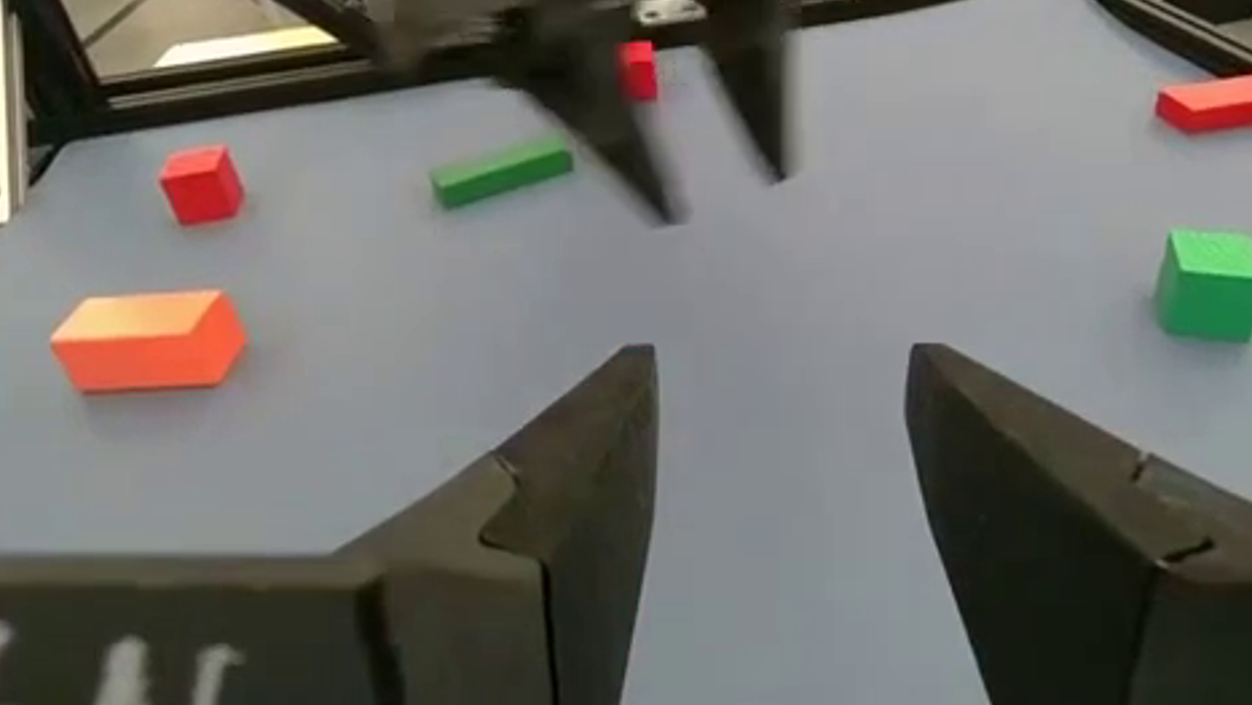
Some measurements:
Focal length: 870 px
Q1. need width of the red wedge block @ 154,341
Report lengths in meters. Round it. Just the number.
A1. 0.04

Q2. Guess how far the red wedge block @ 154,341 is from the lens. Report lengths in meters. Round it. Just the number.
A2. 0.33

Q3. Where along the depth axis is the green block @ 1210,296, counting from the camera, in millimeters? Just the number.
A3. 315

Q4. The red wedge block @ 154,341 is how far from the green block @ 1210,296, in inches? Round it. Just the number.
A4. 16

